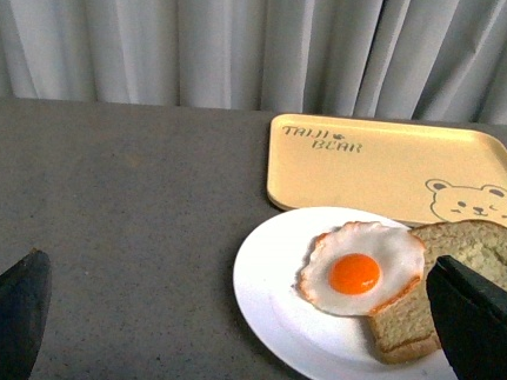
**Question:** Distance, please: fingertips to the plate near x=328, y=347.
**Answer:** About 29.7 cm

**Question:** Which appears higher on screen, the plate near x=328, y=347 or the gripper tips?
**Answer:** The gripper tips

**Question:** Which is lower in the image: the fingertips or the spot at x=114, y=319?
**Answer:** The spot at x=114, y=319

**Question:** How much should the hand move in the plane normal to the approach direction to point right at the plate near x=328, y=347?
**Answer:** Right: 9.5 cm; down: 22.9 cm

